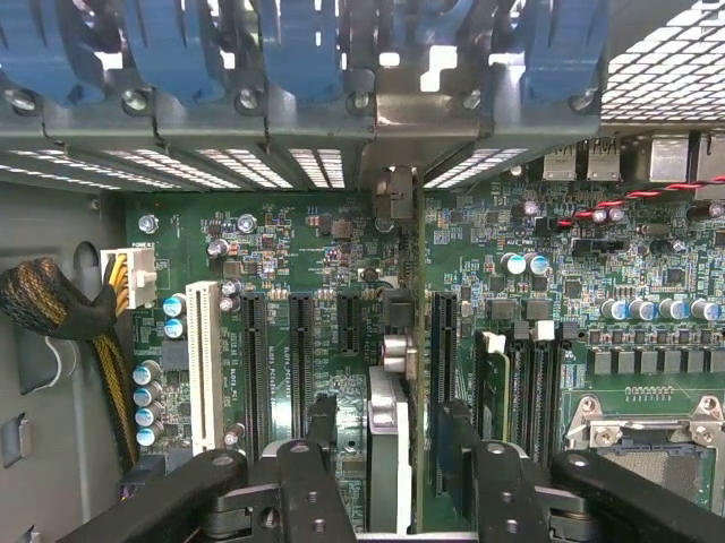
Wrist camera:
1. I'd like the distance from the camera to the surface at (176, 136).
0.083 m
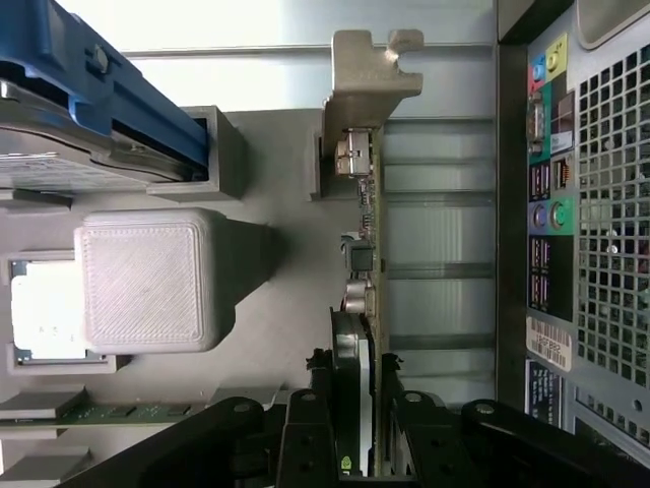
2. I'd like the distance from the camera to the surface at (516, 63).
0.199 m
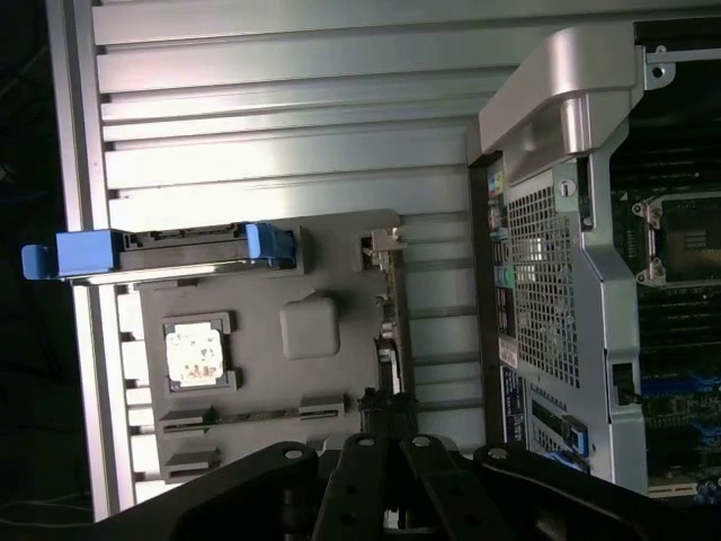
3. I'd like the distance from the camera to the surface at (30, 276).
0.202 m
